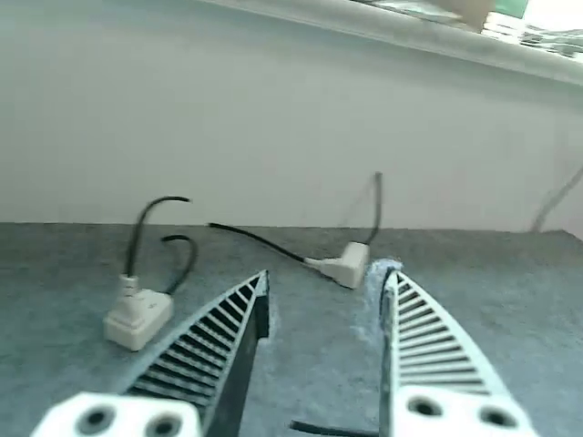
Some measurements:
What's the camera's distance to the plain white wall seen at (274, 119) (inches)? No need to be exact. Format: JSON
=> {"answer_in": 18}
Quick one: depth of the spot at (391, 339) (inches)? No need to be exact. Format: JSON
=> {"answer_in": 4}
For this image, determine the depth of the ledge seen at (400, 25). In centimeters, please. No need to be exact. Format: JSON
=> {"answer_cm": 43}
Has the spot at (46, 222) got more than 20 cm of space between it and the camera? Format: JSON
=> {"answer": true}
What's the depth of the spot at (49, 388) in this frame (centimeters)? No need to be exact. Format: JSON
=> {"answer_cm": 27}
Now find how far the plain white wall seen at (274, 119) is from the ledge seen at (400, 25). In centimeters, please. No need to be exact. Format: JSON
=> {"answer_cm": 16}
